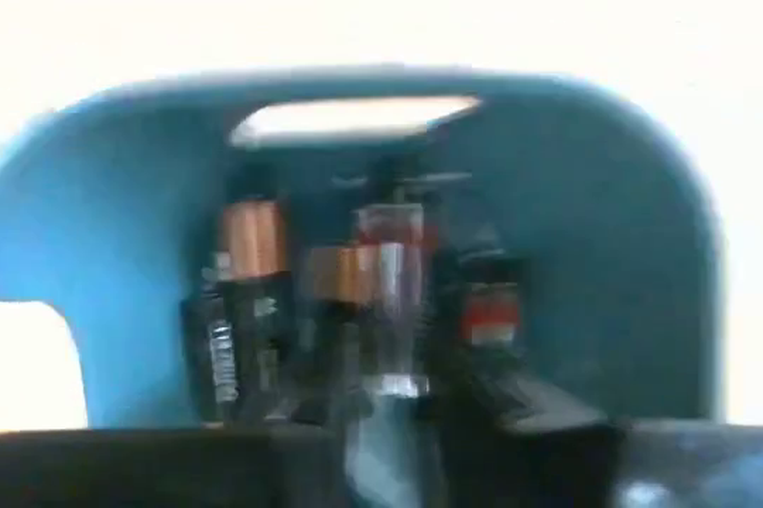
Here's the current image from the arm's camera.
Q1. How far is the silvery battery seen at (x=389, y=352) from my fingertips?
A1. 0.7 cm

